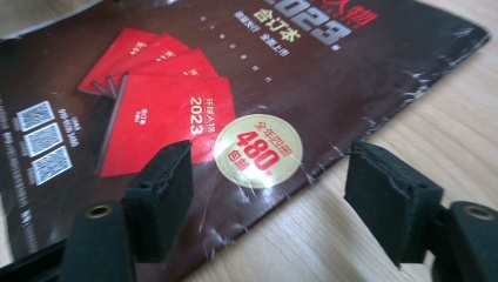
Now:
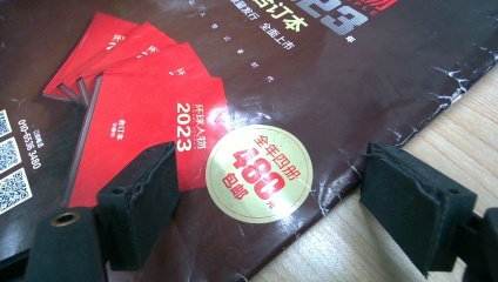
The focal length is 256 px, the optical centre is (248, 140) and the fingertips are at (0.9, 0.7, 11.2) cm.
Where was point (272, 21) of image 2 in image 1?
[270, 33]
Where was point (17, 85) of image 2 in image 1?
[57, 81]
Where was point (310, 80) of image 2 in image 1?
[301, 80]
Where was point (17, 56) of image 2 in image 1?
[57, 59]
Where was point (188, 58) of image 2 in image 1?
[200, 61]
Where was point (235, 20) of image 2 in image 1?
[239, 32]
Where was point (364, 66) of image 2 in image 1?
[346, 69]
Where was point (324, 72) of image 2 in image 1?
[313, 73]
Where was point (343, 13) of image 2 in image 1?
[330, 27]
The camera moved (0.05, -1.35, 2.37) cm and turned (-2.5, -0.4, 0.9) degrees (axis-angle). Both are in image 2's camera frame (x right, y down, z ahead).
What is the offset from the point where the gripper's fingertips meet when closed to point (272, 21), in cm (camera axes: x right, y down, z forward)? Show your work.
Same point in image 1: (270, 33)
Lens distortion: small
With the camera's turn undone = (270, 33) rotated by (2.5, 0.4, -0.9) degrees = (270, 19)
Disparity in x = 270 - 272 = -2 px, too small to triangulate
Estimated depth ≈ 14.8 cm
Right of the camera = (x - centre x) * depth / focal length = (272 - 248) * 14.8 / 256 = 1.4 cm
Down from the camera = (y - centre y) * depth / focal length = (21 - 140) * 14.8 / 256 = -6.9 cm
From the fingertips = (right, down, depth) - fingertips = (1.4, -6.9, 14.8) - (0.9, 0.7, 11.2) = (0.5, -7.6, 3.6) cm
Between the fingers? no
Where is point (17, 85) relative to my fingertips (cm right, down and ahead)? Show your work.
Same point in image 1: (57, 81)
Lens distortion: small
With the camera's turn undone = (57, 81) rotated by (2.5, 0.4, -0.9) degrees = (57, 72)
Disparity in x = 57 - 17 = 40 px
Pixels from centre = 57 - 248 = -191 px
Depth = (focal length * move right - pixels from centre * move ahead) / disparity = (256 * 0.05 - (-191) * 2.37) / 40 = (12.8 - (-452.67)) / 40 = 465.47 / 40 = 11.6 cm
Right of the camera ≈ -10.6 cm
Down from the camera ≈ -2.6 cm
From the fingertips = (right, down, depth) - fingertips = (-10.6, -2.6, 11.6) - (0.9, 0.7, 11.2) = (-11.5, -3.3, 0.4) cm
Between the fingers? no
